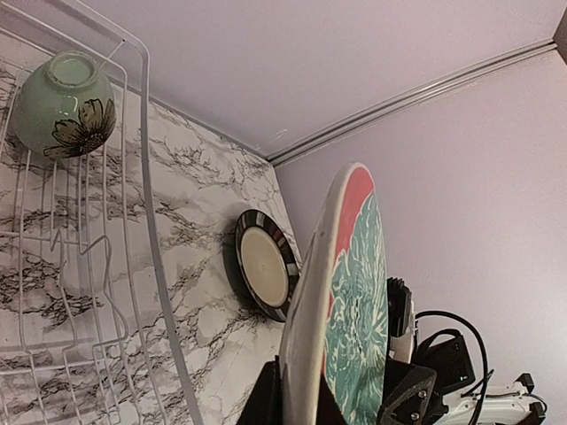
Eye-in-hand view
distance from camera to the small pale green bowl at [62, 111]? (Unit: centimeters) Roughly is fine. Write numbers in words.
Twenty centimetres.
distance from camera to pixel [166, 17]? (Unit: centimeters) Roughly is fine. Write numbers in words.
Thirty-two centimetres.
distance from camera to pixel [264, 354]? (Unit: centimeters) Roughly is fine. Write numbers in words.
Forty-seven centimetres.
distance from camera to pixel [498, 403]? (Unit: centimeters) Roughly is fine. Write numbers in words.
Thirty-one centimetres.
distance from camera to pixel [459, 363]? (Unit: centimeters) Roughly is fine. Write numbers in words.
Twenty-six centimetres.
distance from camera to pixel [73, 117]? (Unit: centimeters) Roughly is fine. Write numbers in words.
Twenty-one centimetres.
